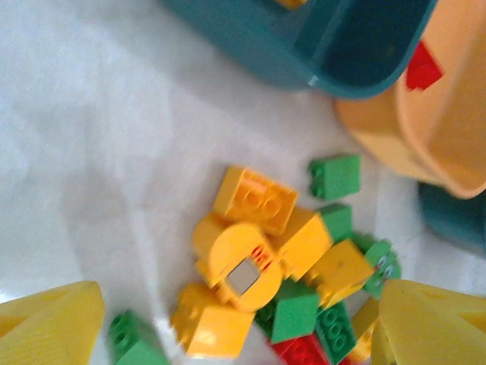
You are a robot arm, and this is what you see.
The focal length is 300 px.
Q1. Suppose the green block seen at 287,318 stays put and the yellow brick seen at 211,330 gets nudged away from it. Seen from the camera, does the yellow brick seen at 211,330 slide right or left?
Options: left | right
A1. left

Q2. If the green block seen at 287,318 were moved halfway toward the yellow brick seen at 211,330, would it then be left of the yellow brick seen at 211,330 in the camera's view?
Options: yes | no
A2. no

